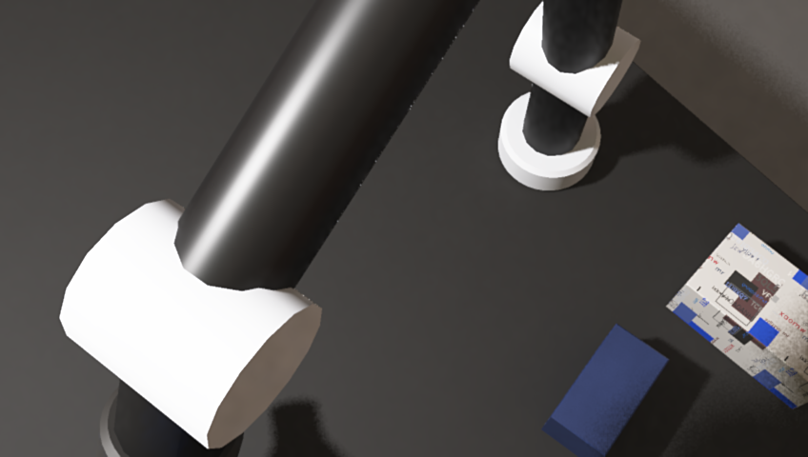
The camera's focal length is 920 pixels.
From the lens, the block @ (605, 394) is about 68 centimetres away.
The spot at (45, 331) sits 76 centimetres from the camera.
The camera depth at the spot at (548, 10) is 58 centimetres.
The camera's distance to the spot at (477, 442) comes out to 72 centimetres.
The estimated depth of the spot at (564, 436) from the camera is 69 centimetres.
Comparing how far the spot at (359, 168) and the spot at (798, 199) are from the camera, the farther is the spot at (798, 199).
